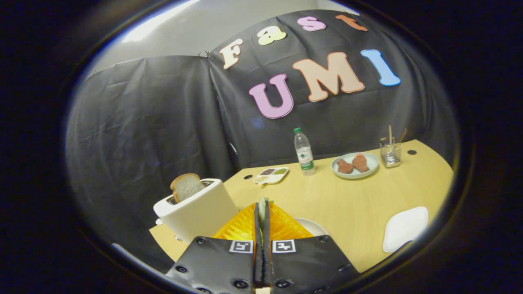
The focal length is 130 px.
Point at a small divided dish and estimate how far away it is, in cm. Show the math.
Pixel: (271, 174)
Opposite edges: (254, 177), (286, 174)
Apparent size = sqrt((286 - 254)**2 + (177 - 174)**2) = 32 px
True size ~ 16.4 cm
Distance from the camera = focal length * true size / apparent size = 130 * 16.4 / 32 = 66.6 cm
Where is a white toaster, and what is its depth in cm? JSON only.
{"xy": [196, 212], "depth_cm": 26.3}
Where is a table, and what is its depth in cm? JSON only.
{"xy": [351, 204], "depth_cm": 29.5}
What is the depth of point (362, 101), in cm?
56.1
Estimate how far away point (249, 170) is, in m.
0.87
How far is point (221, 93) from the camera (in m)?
0.98
